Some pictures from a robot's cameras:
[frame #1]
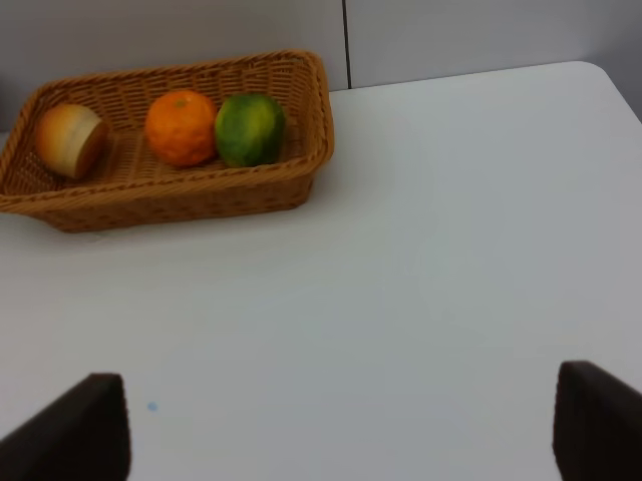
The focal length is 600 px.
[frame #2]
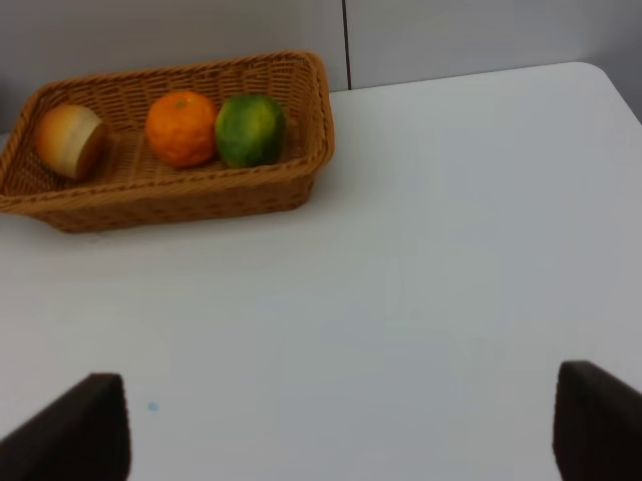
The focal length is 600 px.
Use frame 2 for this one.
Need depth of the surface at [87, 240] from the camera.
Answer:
21.9 inches
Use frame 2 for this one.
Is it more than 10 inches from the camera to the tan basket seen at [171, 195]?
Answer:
Yes
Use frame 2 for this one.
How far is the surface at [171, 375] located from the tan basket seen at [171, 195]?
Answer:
5.9 inches
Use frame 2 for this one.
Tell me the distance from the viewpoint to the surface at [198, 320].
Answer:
18.9 inches
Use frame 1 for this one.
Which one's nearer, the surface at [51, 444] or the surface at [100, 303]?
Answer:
The surface at [51, 444]
